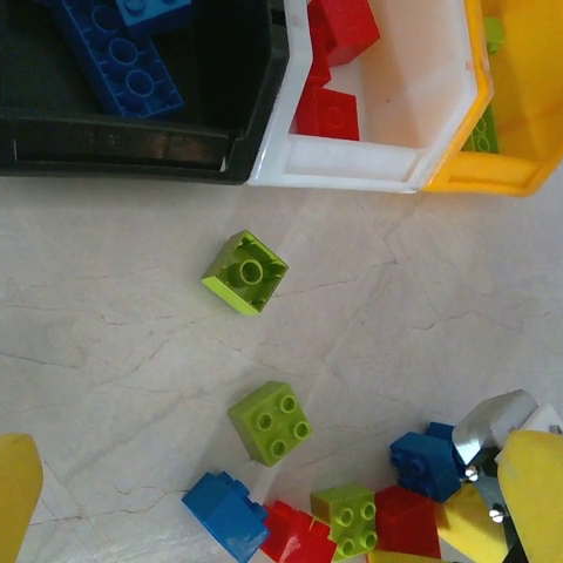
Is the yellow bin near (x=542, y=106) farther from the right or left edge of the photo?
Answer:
left
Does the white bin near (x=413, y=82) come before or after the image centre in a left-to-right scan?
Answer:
after
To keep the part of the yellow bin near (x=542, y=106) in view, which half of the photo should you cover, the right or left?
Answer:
left
